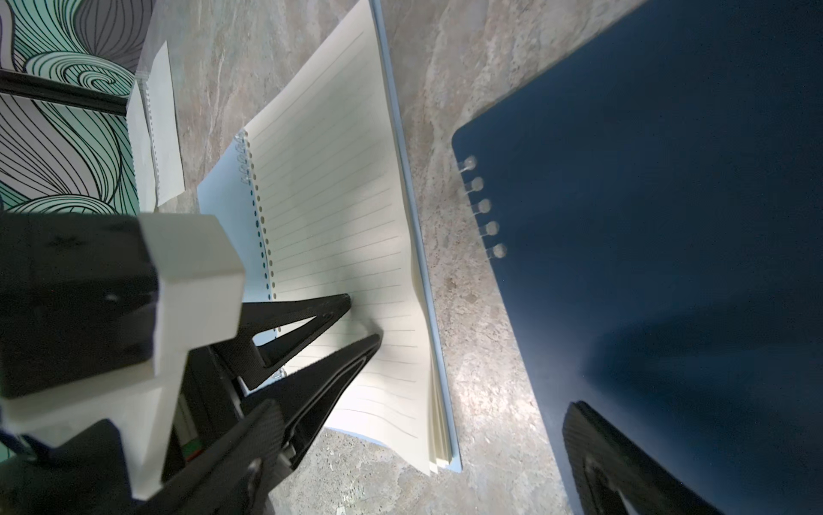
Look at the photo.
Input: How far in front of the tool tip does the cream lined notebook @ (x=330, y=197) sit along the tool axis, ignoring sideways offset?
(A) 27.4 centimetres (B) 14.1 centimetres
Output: B
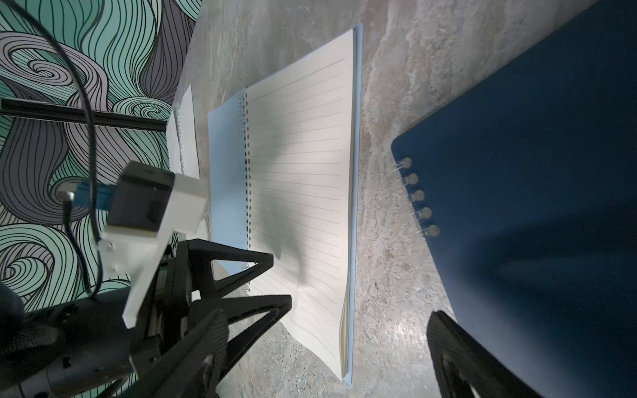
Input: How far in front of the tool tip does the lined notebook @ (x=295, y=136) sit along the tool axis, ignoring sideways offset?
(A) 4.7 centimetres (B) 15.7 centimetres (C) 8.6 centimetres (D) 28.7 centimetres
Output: B
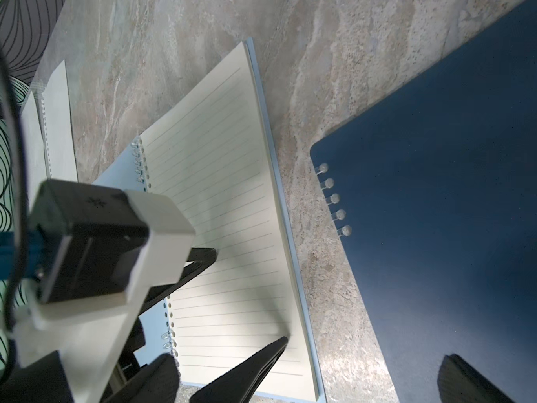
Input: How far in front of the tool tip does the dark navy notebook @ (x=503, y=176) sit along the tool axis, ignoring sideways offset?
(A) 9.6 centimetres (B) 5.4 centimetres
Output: B
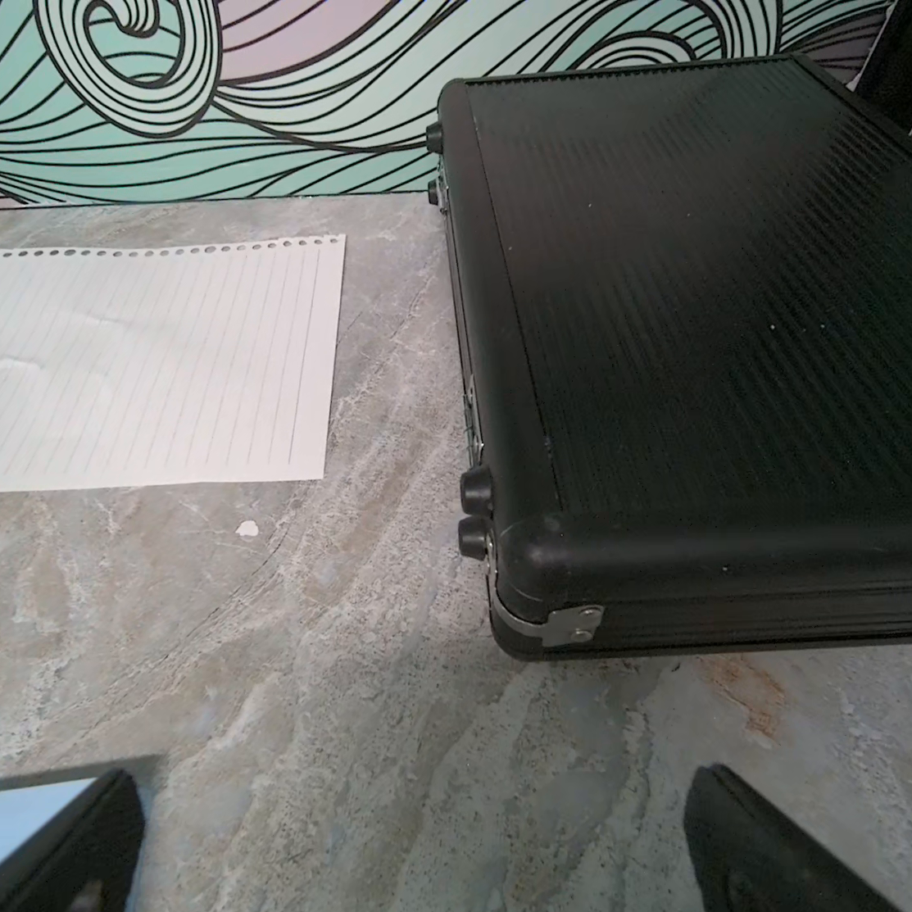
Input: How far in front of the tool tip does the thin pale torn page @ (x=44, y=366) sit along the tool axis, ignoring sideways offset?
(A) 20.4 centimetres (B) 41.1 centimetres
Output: A
